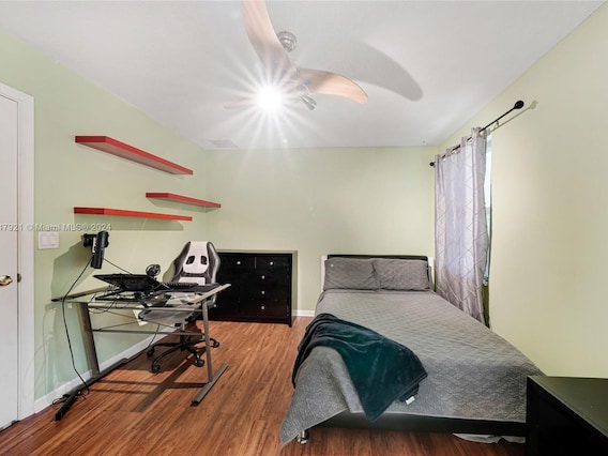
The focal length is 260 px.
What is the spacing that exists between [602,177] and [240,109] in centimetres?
278

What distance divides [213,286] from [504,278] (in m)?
2.55

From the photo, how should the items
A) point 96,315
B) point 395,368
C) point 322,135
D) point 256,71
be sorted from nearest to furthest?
point 395,368
point 256,71
point 96,315
point 322,135

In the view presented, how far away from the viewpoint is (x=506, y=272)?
6.79ft

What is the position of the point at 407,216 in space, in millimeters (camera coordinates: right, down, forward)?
(1483, -158, 3587)

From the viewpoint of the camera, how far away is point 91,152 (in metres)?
2.26

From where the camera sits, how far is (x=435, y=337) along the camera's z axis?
1.75 meters

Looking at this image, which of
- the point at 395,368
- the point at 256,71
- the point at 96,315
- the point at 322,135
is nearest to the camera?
the point at 395,368

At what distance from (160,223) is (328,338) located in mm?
2403

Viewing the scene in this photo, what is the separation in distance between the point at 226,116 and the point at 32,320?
90.8 inches

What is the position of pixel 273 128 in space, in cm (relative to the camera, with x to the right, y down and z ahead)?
(-35, -118, 311)

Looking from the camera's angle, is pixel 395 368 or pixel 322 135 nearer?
pixel 395 368

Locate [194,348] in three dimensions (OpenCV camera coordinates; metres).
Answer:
(-1.09, 1.21, 2.65)

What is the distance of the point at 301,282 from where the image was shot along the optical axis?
3.81m

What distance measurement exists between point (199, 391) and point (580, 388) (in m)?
2.32

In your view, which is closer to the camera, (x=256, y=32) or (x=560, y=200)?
(x=256, y=32)

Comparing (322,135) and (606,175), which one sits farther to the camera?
(322,135)

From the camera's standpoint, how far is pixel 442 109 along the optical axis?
2.49 metres

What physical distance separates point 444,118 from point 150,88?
286cm

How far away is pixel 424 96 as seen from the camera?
2.26 meters

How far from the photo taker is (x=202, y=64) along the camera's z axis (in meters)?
1.93

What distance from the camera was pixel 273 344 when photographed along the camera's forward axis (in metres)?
2.87

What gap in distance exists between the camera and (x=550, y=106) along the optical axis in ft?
5.38
